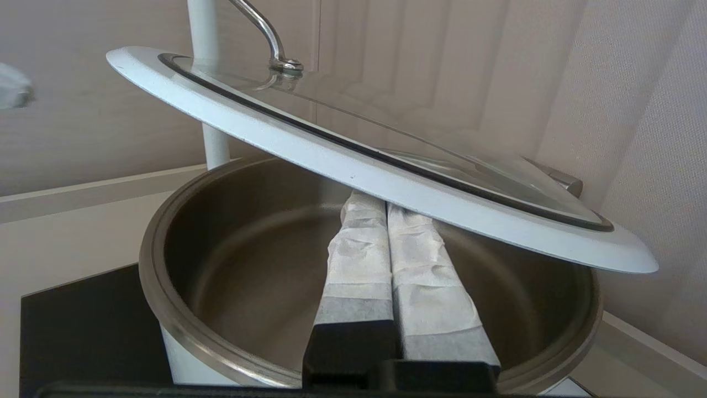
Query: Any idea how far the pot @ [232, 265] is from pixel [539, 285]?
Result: 282 mm
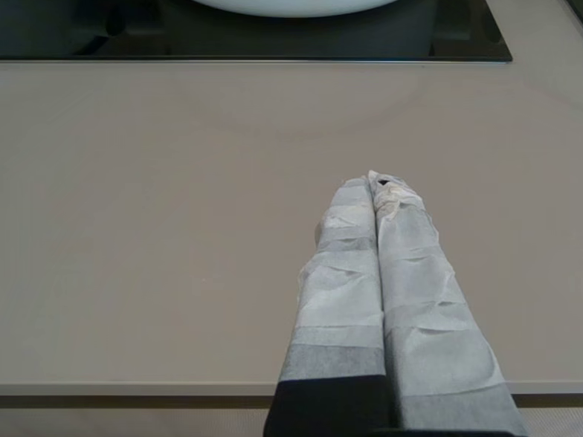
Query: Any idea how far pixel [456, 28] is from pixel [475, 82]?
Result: 75 mm
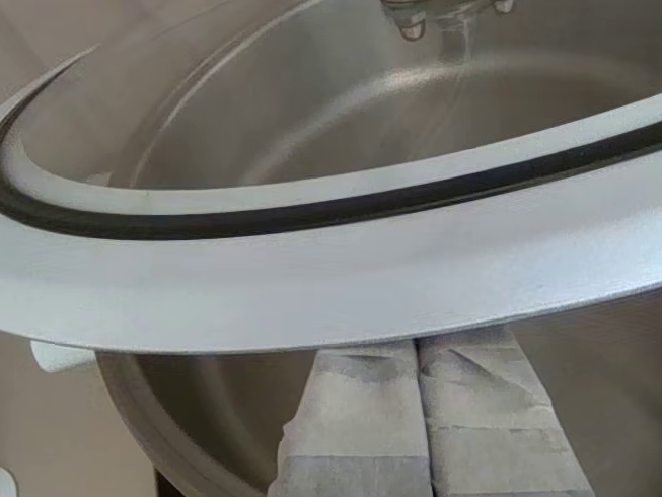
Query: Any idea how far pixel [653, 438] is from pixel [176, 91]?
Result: 273 mm
